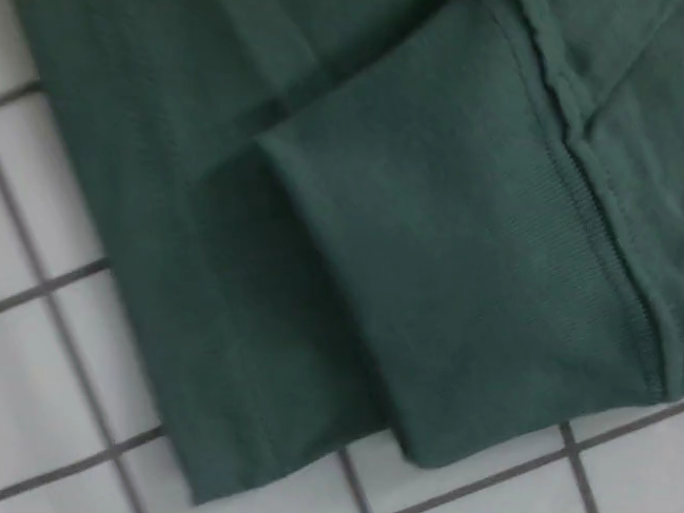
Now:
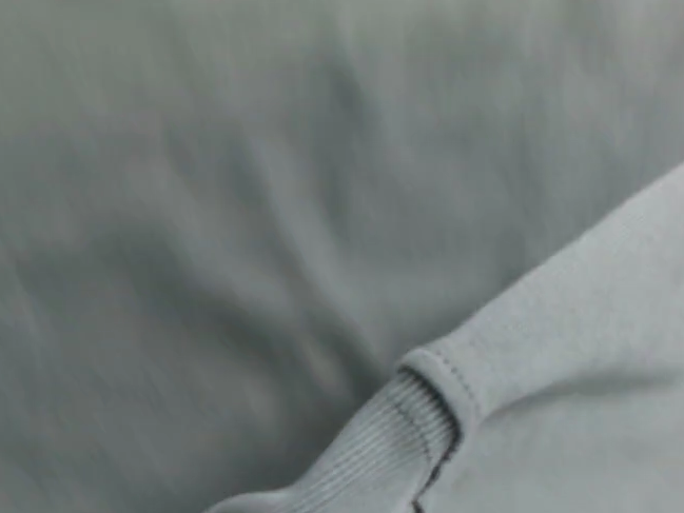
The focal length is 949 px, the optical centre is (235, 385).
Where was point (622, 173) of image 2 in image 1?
out of view
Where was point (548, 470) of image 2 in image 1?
out of view
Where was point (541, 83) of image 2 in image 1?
out of view
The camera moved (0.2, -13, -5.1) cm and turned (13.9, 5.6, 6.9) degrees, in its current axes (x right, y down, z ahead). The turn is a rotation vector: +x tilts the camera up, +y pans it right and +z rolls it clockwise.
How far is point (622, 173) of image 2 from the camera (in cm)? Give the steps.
Same point in image 1: out of view, so can't triangulate
Depth by eye: about 28.2 cm
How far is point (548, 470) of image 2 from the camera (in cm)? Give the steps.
Same point in image 1: out of view, so can't triangulate
Depth by eye: about 27.5 cm
